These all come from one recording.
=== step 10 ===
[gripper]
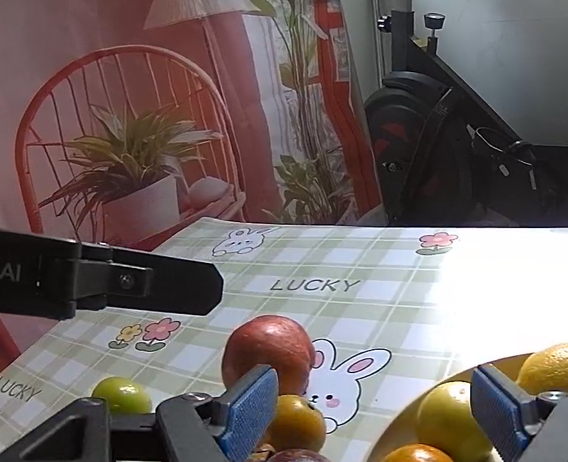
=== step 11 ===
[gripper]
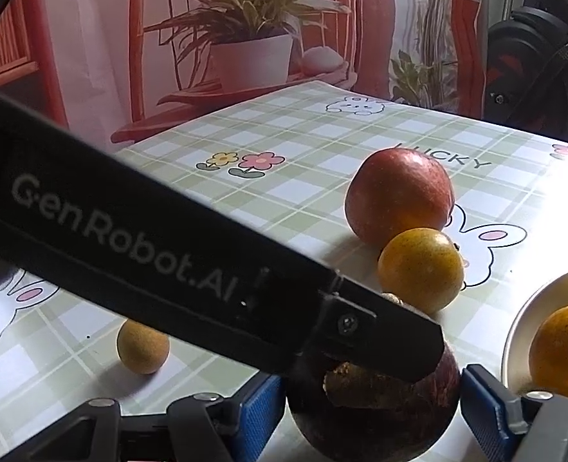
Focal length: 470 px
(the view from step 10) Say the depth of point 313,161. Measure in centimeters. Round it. roughly 115 centimetres
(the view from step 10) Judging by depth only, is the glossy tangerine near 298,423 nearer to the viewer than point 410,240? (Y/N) Y
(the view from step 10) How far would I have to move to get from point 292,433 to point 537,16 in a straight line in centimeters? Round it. roughly 127 centimetres
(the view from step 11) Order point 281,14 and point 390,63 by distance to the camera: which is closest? point 281,14
